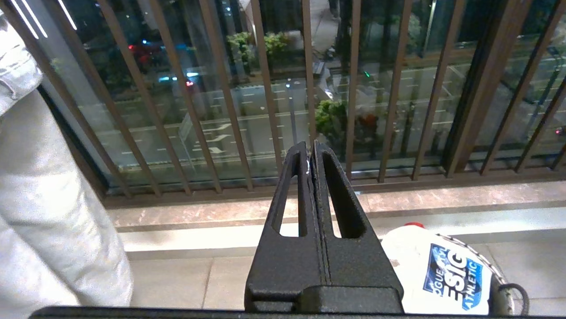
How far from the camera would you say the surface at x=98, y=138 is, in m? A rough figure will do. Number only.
1.11
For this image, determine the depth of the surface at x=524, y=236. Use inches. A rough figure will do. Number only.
48
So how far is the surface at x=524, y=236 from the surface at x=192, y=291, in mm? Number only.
1435
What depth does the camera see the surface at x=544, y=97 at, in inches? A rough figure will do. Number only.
37
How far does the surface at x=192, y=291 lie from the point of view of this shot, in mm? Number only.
1196
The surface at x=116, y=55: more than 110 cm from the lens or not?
no
